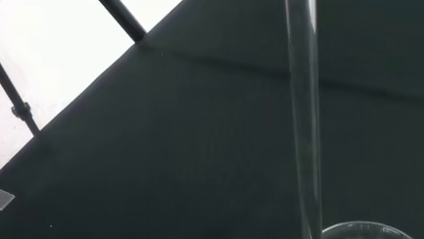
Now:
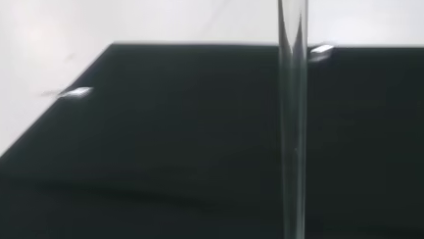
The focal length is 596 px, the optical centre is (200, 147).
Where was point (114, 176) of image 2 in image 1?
[278, 60]
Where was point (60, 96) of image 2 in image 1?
out of view
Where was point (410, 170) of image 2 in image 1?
out of view
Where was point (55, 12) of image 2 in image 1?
out of view
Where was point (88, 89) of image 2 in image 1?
out of view
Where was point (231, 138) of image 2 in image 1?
[422, 28]
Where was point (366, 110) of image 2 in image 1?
out of view
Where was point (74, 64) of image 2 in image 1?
out of view
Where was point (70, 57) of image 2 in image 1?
out of view
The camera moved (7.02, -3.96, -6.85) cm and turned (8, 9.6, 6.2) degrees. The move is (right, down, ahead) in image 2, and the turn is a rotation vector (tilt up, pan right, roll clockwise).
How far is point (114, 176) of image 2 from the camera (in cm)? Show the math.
Same point in image 1: (278, 60)
Lens distortion: small
With the camera's turn undone = (278, 60) rotated by (-8, -9.6, -6.2) degrees = (172, 142)
Shift in x = 172 - 114 = 58 px
Pixels from centre = 172 - 200 = -28 px
Depth = (focal length * move right - pixels from centre * move ahead) / shift = (596 * 7.02 - (-28) * (-6.85)) / 58 = (4183.92 - 191.8) / 58 = 3992.12 / 58 = 68.8 cm
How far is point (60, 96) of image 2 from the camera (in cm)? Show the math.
Same point in image 1: out of view, so can't triangulate
Estimated depth ≈ 86.7 cm
